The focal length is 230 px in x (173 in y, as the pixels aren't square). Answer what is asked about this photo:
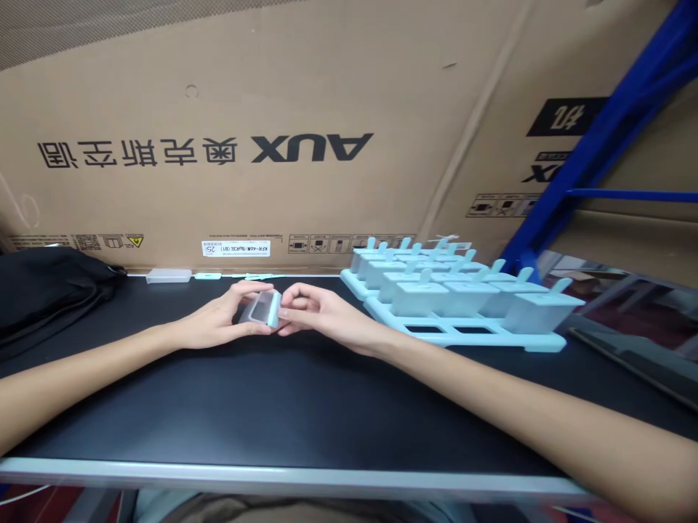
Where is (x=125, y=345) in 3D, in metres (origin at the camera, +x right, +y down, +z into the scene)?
(-0.225, 0.123, 0.176)

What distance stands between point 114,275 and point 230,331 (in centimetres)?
30.9

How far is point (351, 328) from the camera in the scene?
0.851 feet

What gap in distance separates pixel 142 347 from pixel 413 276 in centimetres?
38.1

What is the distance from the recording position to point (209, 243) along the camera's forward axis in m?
0.414

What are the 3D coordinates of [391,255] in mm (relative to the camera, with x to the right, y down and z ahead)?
(62, -14, 453)

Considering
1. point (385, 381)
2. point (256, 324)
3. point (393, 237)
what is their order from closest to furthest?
point (256, 324), point (385, 381), point (393, 237)

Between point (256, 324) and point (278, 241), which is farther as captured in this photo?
point (278, 241)

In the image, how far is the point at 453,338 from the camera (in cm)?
38.0

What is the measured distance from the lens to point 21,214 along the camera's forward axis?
24.3 centimetres

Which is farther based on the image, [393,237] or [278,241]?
[393,237]

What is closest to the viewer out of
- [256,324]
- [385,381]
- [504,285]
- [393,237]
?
[256,324]

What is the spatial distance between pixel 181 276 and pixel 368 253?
0.383 meters

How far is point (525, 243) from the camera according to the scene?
64.6cm

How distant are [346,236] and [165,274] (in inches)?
15.66

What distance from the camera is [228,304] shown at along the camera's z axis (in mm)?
245

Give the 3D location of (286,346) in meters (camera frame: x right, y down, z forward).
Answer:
(-0.075, 0.146, 0.294)

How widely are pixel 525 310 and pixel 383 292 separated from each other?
150 millimetres

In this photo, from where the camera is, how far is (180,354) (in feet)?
0.724

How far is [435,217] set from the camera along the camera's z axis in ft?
1.832

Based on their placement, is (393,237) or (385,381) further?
(393,237)

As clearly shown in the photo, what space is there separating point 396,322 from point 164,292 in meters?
0.411

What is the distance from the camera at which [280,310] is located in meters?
0.276
